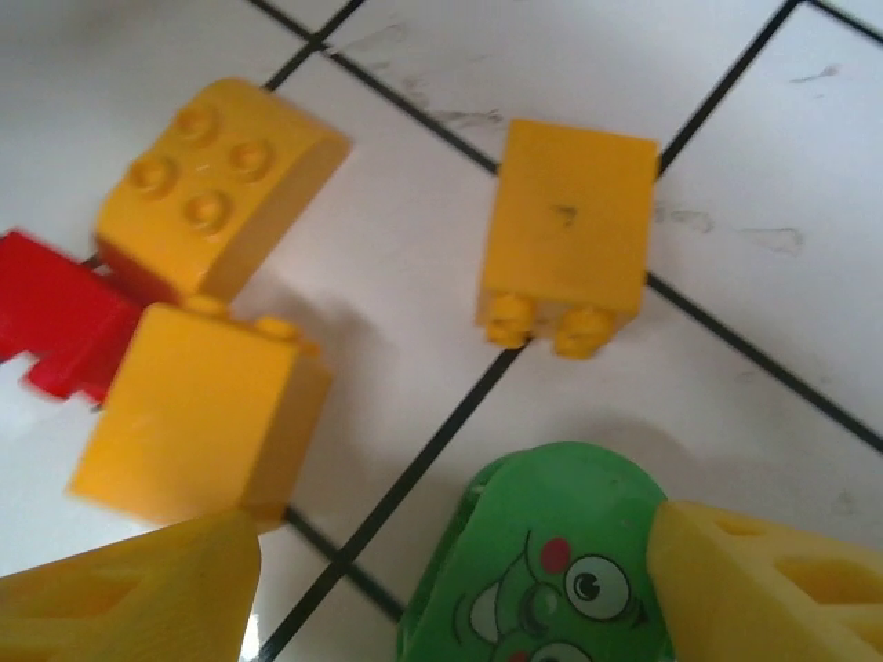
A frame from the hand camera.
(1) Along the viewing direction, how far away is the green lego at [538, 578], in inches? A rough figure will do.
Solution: 4
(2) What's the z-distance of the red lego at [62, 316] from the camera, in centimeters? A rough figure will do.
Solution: 11
